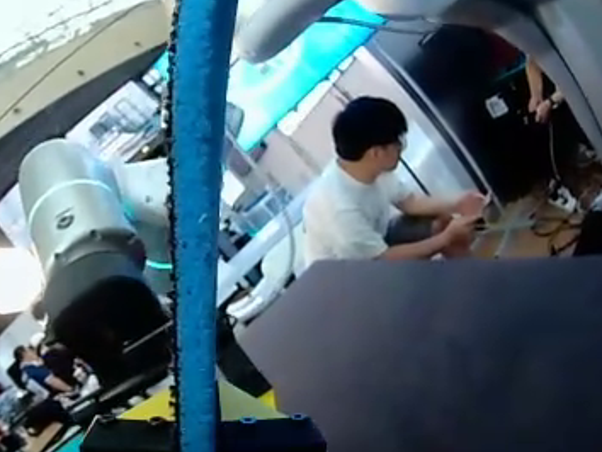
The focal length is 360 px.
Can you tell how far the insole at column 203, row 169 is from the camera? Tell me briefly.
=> The insole at column 203, row 169 has a depth from the camera of 5.1 cm.
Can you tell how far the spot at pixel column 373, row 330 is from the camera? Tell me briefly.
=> The spot at pixel column 373, row 330 has a depth from the camera of 53.2 cm.
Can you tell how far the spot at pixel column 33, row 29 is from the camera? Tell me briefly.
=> The spot at pixel column 33, row 29 has a depth from the camera of 357.7 cm.
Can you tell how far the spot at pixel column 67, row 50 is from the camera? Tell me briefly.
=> The spot at pixel column 67, row 50 has a depth from the camera of 426.7 cm.
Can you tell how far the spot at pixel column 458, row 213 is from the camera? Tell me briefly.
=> The spot at pixel column 458, row 213 has a depth from the camera of 124.4 cm.
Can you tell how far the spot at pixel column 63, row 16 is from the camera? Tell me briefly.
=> The spot at pixel column 63, row 16 has a depth from the camera of 380.4 cm.
